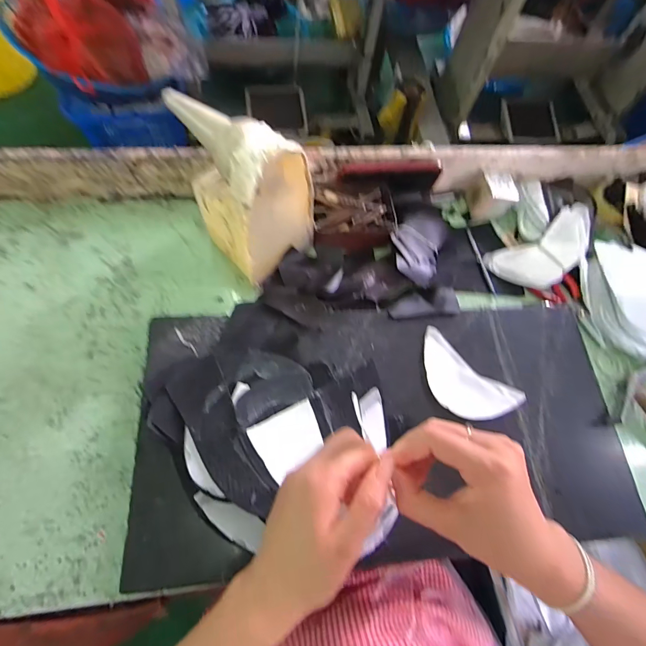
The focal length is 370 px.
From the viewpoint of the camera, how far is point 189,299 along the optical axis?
1.687 feet

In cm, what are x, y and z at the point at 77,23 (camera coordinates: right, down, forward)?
(-78.0, -95.2, 116.0)

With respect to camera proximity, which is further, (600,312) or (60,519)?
(600,312)

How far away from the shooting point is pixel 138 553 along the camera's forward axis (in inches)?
14.82

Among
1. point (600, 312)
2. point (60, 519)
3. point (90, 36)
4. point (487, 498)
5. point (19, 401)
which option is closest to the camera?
point (487, 498)

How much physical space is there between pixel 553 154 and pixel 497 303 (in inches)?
10.40

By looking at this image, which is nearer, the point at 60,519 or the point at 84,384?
the point at 60,519

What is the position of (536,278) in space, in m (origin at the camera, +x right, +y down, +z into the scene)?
(0.330, -0.069, 0.565)

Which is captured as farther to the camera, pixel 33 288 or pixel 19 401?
pixel 33 288

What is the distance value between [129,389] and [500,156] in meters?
0.64

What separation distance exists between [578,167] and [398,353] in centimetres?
45.2

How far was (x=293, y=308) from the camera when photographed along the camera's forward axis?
0.49 meters

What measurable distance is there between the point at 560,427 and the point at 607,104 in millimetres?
2058

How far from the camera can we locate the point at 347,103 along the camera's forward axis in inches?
73.27

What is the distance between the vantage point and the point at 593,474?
1.468 ft

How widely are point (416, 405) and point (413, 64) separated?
6.125 feet

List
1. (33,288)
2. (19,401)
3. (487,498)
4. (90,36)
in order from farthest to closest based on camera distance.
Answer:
(90,36)
(33,288)
(19,401)
(487,498)

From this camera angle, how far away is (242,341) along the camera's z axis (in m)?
0.46

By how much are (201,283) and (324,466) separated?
361mm

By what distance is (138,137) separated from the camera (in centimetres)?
140.6

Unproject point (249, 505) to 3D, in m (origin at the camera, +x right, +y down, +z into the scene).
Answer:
(-0.068, 0.168, 0.336)

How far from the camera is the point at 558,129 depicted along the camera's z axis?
1.85m

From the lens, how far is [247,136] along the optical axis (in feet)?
1.20
